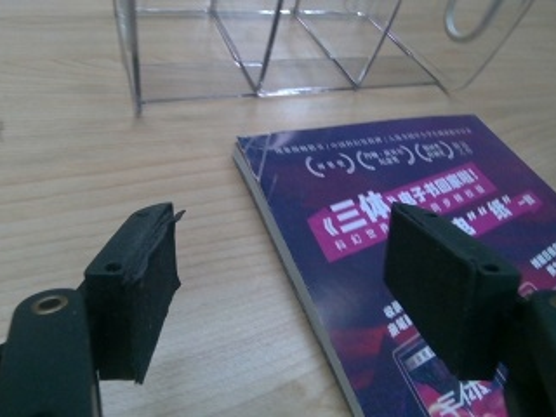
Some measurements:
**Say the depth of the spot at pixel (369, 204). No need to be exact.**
roughly 20 centimeters

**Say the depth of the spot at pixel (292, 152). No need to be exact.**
roughly 21 centimeters

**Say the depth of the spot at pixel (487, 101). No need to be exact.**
roughly 31 centimeters

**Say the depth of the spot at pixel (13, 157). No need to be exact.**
roughly 18 centimeters

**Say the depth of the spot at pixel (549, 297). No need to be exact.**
roughly 7 centimeters

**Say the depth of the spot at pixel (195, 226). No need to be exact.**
roughly 18 centimeters

